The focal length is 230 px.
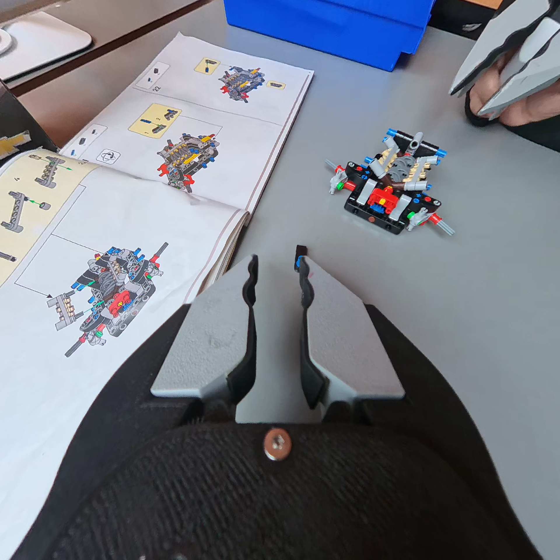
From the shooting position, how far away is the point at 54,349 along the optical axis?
0.15 metres

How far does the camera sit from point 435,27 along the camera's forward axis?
1.462 ft

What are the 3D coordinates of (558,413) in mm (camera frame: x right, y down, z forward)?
(187, 90, 158)

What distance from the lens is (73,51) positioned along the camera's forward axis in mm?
293

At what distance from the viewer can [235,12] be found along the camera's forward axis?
1.137 feet

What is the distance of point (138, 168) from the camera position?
21.7 cm

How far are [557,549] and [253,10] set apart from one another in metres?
0.60

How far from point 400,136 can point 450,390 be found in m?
0.23

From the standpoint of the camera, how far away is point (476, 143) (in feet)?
0.93

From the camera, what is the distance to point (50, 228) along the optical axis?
176mm

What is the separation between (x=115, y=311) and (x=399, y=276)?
21.4 cm

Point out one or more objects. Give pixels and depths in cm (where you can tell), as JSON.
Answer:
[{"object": "partly built lego model", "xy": [390, 185], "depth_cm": 20.3}, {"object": "open instruction booklet", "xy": [181, 157], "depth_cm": 22.7}, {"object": "blue bin", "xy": [333, 27], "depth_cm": 32.0}, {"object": "grey table", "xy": [469, 318], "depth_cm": 18.4}, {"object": "blue pin", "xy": [298, 264]}]

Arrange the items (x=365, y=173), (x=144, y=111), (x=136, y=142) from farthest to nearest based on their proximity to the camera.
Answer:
(x=144, y=111) > (x=136, y=142) > (x=365, y=173)

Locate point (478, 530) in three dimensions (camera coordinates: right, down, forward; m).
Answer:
(0.033, 0.042, 0.039)

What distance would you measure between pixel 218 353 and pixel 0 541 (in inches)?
6.16

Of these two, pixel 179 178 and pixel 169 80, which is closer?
pixel 179 178

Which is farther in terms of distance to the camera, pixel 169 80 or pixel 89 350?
pixel 169 80

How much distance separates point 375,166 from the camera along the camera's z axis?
7.83 inches
